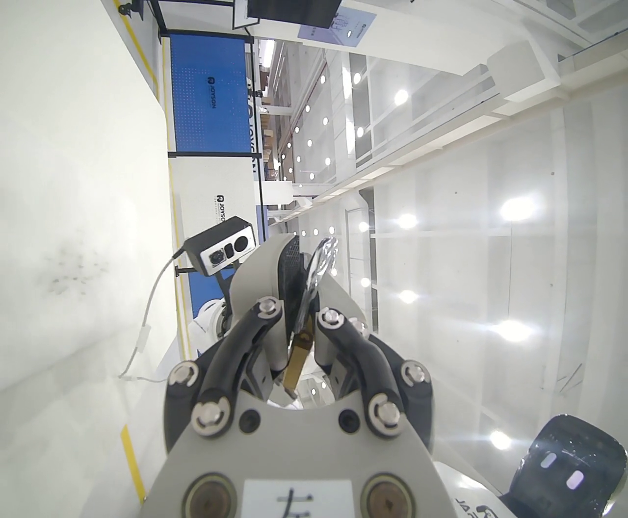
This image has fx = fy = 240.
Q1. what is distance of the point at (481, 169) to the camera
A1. 5.72 m

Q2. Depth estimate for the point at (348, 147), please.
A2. 8.72 m

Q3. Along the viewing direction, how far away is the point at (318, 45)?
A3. 3.17 m

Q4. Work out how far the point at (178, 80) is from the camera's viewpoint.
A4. 2.77 m

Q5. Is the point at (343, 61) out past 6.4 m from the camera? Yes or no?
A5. yes

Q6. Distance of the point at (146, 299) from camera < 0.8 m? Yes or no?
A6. yes

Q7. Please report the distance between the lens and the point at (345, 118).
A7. 8.59 m

